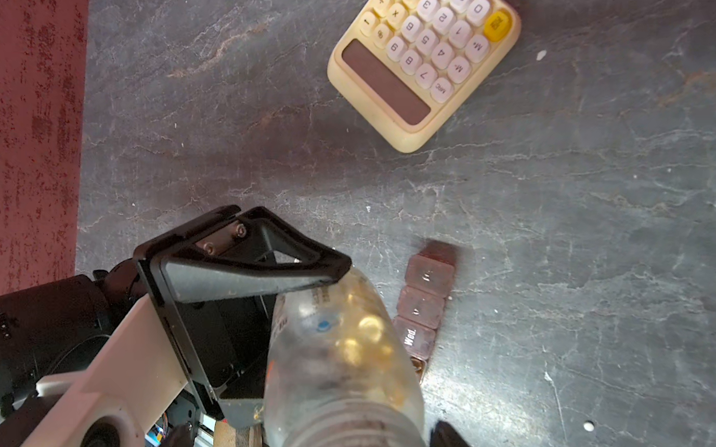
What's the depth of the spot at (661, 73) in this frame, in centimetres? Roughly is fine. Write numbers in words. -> twenty-nine centimetres
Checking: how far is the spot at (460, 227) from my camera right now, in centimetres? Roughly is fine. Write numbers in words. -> thirty-four centimetres
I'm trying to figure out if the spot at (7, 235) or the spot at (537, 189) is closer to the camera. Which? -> the spot at (537, 189)
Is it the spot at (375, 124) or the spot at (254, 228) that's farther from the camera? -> the spot at (375, 124)
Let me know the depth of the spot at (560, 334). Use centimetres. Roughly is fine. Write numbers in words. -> thirty-one centimetres
